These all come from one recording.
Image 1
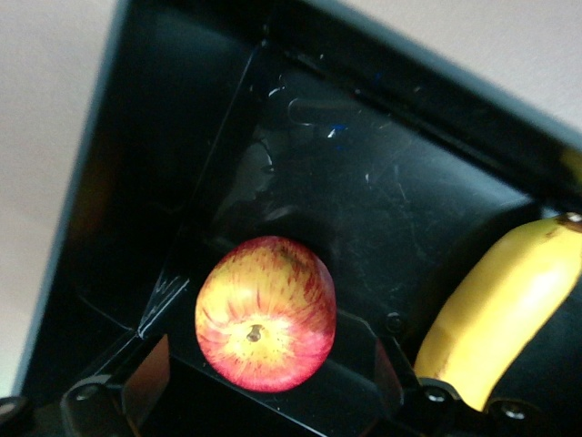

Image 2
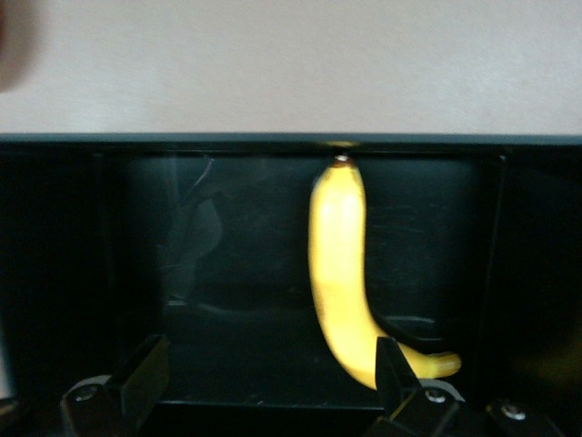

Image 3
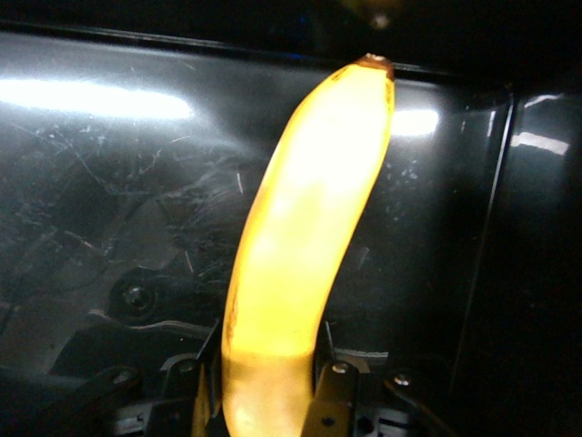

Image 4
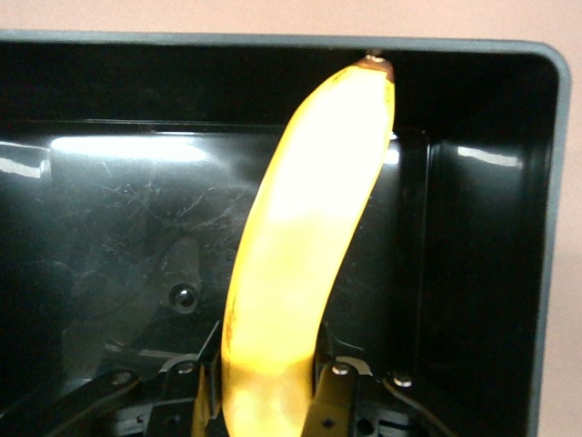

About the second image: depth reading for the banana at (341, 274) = 23.2 cm.
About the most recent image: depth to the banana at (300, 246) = 11.2 cm.
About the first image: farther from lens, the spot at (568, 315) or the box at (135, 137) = The spot at (568, 315).
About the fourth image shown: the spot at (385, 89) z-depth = 10.9 cm.
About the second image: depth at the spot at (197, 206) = 26.9 cm.
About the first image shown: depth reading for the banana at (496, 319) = 17.0 cm.
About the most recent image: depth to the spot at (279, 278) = 11.4 cm.
